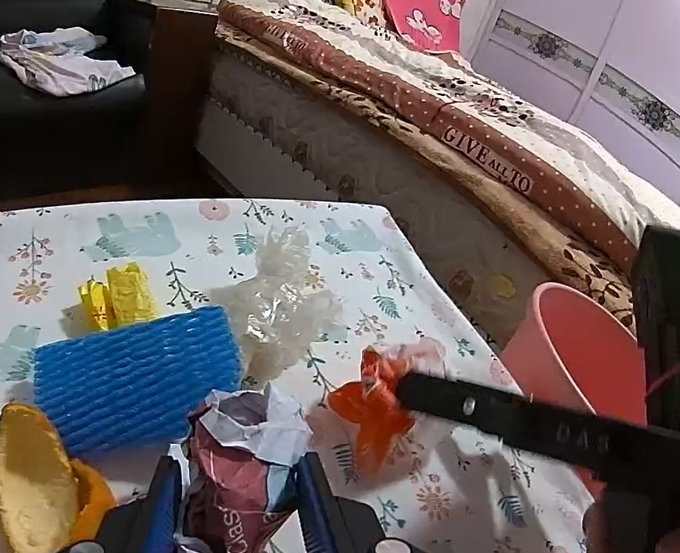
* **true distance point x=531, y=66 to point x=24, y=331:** 329 cm
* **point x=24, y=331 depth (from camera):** 19 cm
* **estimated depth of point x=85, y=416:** 15 cm
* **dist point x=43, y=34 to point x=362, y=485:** 140 cm
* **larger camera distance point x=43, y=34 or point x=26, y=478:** Point x=43, y=34
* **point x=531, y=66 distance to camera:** 270 cm
